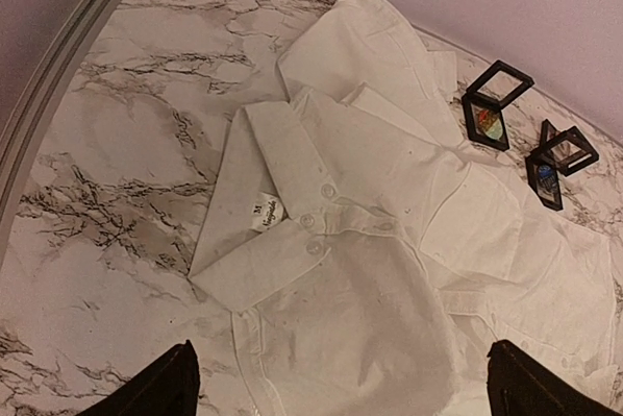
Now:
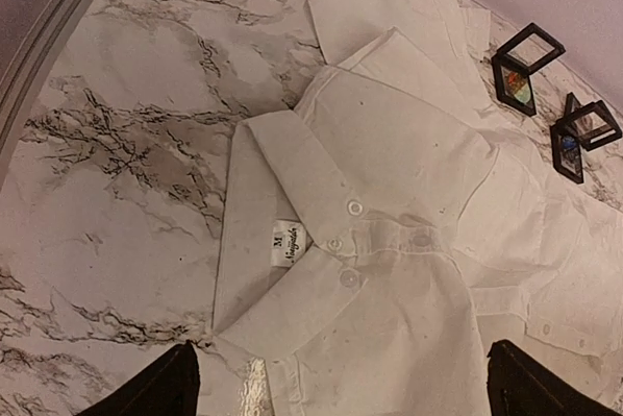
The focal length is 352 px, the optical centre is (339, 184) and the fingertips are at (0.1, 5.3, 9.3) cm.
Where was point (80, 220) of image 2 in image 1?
[78, 289]
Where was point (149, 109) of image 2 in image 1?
[132, 184]
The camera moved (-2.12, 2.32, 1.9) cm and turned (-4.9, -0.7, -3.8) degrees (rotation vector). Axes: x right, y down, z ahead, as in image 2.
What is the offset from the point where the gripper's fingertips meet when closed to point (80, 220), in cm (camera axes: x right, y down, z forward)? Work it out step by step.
Same point in image 1: (78, 289)
Lens distortion: too large to triangulate
Depth by eye ≈ 19.7 cm
Right of the camera ≈ -17.9 cm
Down from the camera ≈ 2.5 cm
From the fingertips = (right, down, depth) - fingertips = (-17.9, 2.5, 19.7) - (0.1, 5.3, 9.3) = (-18.0, -2.8, 10.4) cm
Between the fingers? no
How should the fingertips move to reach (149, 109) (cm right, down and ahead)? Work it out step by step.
Same point in image 1: (132, 184)
Lens distortion: too large to triangulate
Depth by eye ≈ 23.5 cm
Right of the camera ≈ -14.3 cm
Down from the camera ≈ -5.6 cm
From the fingertips = (right, down, depth) - fingertips = (-14.3, -5.6, 23.5) - (0.1, 5.3, 9.3) = (-14.4, -10.9, 14.2) cm
Between the fingers? no
